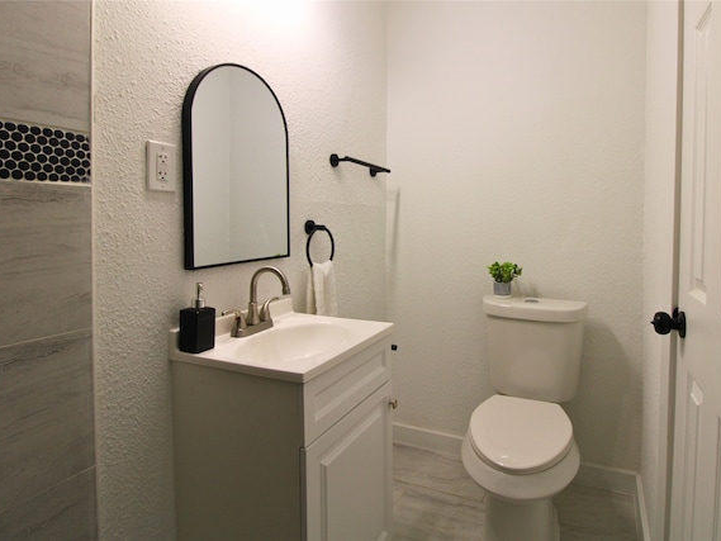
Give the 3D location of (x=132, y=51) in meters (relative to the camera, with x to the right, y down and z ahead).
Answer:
(-0.53, -0.51, 1.06)

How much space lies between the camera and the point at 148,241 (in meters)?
1.11

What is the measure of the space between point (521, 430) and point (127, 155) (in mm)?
1454

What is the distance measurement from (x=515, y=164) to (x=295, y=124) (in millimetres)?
1026

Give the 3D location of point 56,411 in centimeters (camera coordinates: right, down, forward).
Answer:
(-62, 28, 92)

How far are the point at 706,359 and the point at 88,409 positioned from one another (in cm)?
125

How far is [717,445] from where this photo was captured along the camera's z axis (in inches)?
32.3

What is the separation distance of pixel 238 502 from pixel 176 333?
44cm

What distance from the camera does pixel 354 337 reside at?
52.4 inches

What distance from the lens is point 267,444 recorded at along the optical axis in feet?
3.50

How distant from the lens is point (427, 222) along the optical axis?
7.46 feet

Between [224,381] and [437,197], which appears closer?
[224,381]

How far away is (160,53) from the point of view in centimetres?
113

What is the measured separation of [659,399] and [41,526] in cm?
156

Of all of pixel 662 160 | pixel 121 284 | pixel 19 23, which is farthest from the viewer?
pixel 662 160

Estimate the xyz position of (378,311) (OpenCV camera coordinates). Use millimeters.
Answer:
(89, 204, 2319)

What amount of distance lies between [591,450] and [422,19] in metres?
2.14

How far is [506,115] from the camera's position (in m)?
2.09

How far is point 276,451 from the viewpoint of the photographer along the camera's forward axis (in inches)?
41.8

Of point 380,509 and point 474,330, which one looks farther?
point 474,330

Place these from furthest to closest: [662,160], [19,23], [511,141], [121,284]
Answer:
[511,141]
[662,160]
[121,284]
[19,23]

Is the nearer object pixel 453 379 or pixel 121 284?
pixel 121 284

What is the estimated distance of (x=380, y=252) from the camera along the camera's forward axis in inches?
91.5
